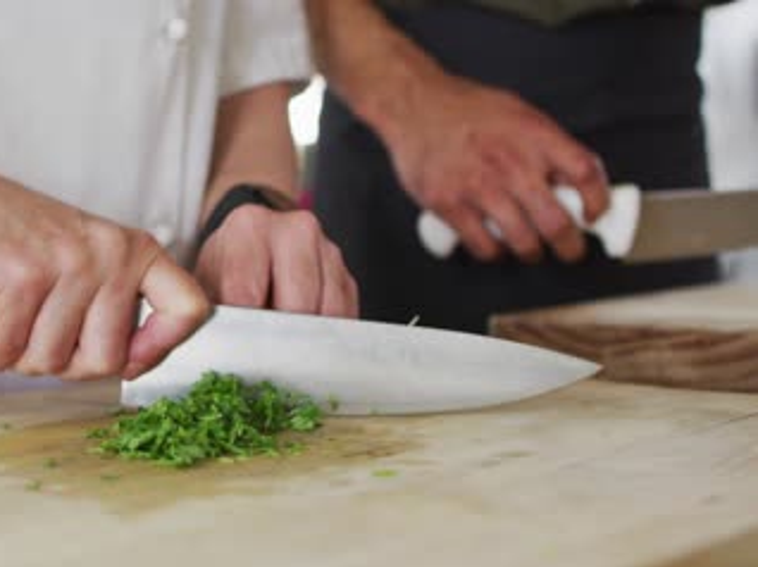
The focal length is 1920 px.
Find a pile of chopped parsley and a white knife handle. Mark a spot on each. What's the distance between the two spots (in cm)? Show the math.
Pile of chopped parsley: at (210, 425), depth ≈ 78.0 cm
White knife handle: at (573, 203), depth ≈ 109.2 cm
Difference across the image ≈ 23.5 cm
Depth difference = 109.2 − 78.0 = 31.2 cm
Total distance = √(difference across the image² + depth difference²) = √(23.5² + 31.2²) = 39.1 cm
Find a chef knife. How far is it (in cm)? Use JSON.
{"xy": [244, 349], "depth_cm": 84.0}
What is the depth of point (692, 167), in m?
1.206
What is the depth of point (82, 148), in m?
0.911
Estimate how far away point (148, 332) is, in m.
0.819
